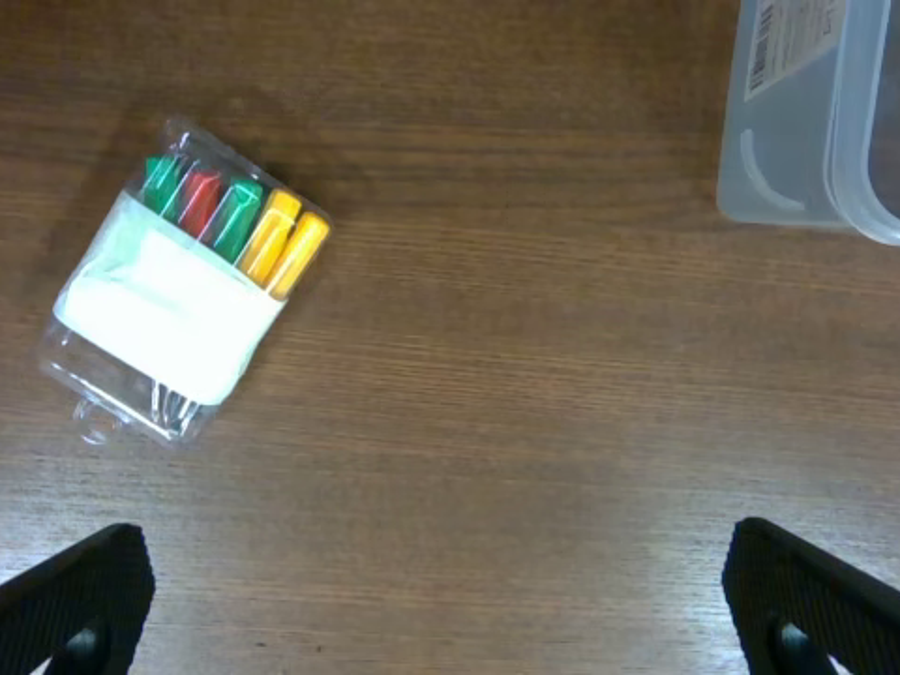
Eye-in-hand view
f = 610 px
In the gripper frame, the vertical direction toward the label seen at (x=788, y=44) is up.
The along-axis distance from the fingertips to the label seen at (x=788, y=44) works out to 15 cm.
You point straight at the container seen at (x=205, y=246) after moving 8 cm left and 1 cm up.
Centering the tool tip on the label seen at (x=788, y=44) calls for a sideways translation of 11 cm right.
